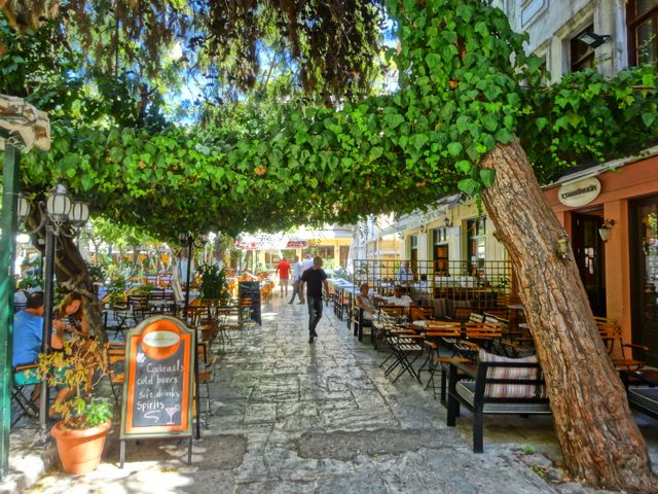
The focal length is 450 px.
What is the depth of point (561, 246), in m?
3.432
